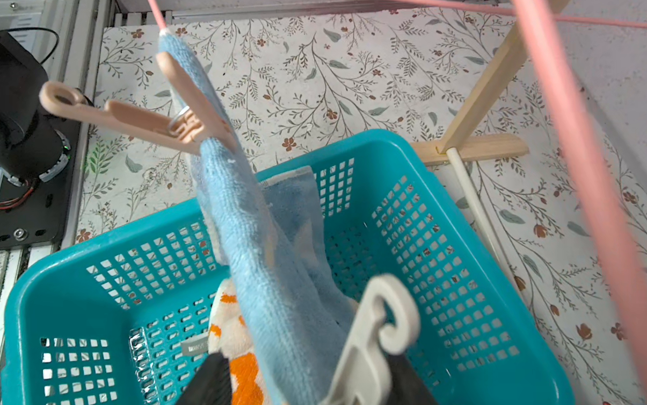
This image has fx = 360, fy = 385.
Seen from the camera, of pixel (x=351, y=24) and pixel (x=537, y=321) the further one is pixel (x=351, y=24).
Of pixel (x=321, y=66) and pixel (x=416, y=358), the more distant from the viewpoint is pixel (x=321, y=66).
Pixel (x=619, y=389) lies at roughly 39.2 centimeters from the camera.
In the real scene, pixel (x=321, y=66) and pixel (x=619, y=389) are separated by 49.1 centimeters, point to point.
